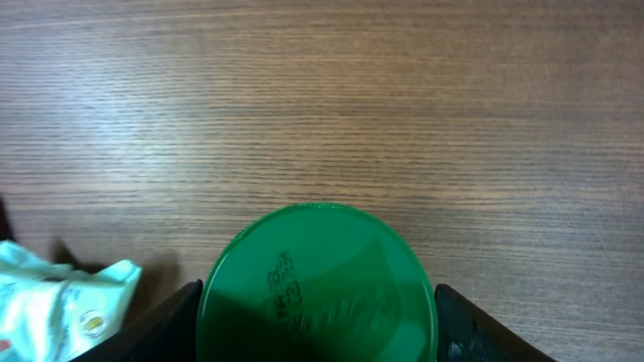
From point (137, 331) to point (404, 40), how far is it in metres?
0.18

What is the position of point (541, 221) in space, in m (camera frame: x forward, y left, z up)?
(0.183, -0.126, -0.024)

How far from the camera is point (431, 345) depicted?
76mm

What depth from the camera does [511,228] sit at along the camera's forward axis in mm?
183

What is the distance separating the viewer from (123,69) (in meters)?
0.19

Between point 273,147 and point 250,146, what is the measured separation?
0.53 inches

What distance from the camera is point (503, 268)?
7.24 inches

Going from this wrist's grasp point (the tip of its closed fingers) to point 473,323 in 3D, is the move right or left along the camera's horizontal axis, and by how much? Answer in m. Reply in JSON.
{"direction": "right", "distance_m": 0.033}

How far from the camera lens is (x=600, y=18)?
181 mm

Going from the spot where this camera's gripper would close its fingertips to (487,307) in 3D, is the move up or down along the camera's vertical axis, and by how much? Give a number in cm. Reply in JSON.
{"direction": "down", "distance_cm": 3.8}

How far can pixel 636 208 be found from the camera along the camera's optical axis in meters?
0.18

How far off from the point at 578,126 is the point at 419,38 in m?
0.10

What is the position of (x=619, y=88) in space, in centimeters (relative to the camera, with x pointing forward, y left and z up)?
(18.1, -16.8, 5.1)

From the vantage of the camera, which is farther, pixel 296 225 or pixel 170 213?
pixel 170 213

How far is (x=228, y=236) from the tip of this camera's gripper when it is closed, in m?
0.11

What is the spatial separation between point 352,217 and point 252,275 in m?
0.03

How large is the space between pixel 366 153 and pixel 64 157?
0.584 feet

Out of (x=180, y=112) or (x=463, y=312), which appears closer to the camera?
(x=463, y=312)

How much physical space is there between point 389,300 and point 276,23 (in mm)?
166

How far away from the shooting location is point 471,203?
7.24 inches

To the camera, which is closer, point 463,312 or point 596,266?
point 463,312

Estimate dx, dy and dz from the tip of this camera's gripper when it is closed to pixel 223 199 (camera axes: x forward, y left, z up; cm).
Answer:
(9.4, 5.5, 2.3)

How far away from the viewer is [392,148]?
0.607ft

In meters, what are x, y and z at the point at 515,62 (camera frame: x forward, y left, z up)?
(0.182, -0.111, 0.066)

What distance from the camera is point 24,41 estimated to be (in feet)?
0.63
